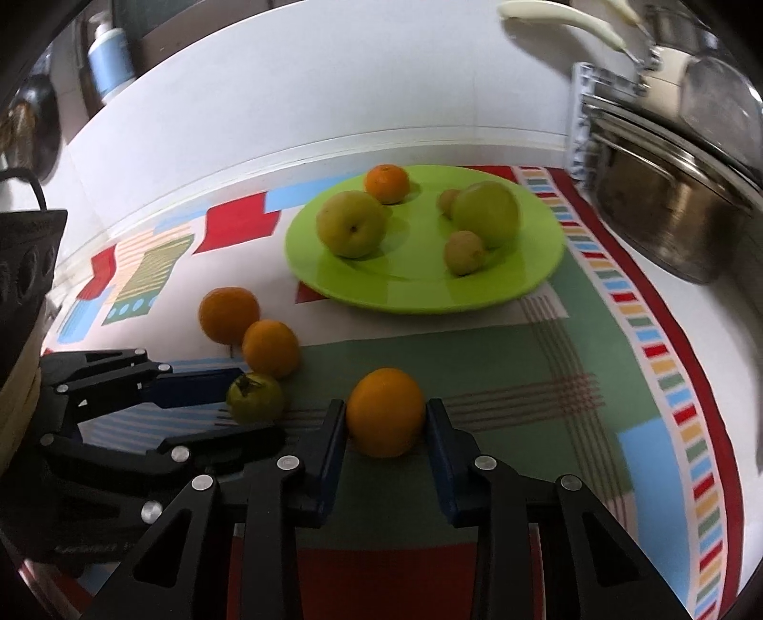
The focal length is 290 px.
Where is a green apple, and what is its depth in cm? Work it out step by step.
Pixel: (351, 222)
Edges: (332, 253), (371, 195)
Size in the image = sqrt((371 - 332)^2 + (253 - 195)^2) = 70 px
Actual size ≈ 4.7 cm
Distance = focal length * actual size / size in the image = 290 * 4.7 / 70 = 19.5 cm
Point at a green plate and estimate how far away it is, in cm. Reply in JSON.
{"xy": [406, 276], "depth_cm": 19.1}
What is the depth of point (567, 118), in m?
0.248
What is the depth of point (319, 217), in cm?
19.3
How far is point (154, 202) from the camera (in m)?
0.299
